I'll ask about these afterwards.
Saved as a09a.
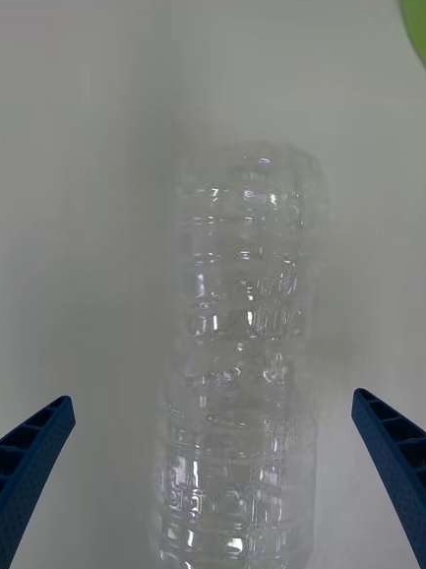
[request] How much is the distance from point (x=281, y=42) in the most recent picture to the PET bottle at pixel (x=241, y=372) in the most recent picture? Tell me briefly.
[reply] ~17.3 cm
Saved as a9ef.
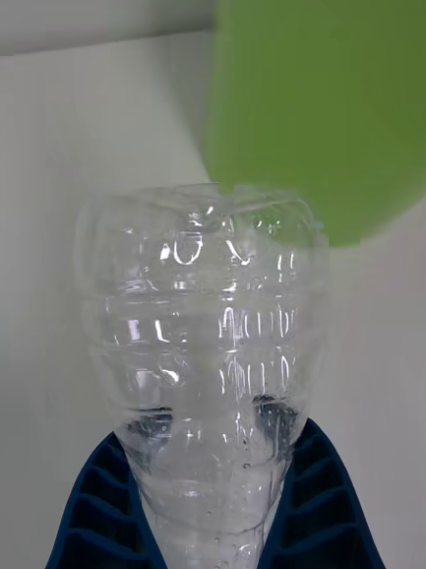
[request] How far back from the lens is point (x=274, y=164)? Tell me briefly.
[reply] It's roughly 20.4 cm from the lens.
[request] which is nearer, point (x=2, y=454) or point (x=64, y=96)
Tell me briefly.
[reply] Point (x=2, y=454) is nearer.
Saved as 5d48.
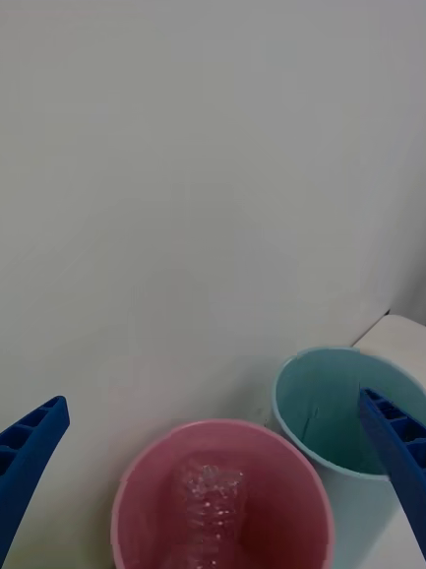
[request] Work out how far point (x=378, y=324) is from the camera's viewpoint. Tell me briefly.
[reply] Roughly 83.9 cm.
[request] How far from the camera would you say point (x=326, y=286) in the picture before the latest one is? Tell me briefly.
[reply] The depth is 24.2 cm.
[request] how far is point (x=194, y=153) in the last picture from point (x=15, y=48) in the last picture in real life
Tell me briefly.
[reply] Straight line: 13.5 cm.
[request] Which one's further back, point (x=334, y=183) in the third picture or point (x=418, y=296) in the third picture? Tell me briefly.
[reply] Point (x=418, y=296) in the third picture is further.
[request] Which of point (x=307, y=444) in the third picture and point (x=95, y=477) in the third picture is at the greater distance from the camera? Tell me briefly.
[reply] Point (x=307, y=444) in the third picture.
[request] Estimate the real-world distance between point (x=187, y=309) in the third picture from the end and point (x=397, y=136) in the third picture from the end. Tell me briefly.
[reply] 13.8 cm or so.
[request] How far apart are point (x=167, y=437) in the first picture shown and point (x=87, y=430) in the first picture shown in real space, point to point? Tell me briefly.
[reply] I get 3.9 cm.
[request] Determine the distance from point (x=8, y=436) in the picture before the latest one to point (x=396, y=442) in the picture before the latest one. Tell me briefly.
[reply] Best guess: 21.1 cm.
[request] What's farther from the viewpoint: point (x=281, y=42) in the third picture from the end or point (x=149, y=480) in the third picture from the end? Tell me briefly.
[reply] Point (x=281, y=42) in the third picture from the end lies farther out.
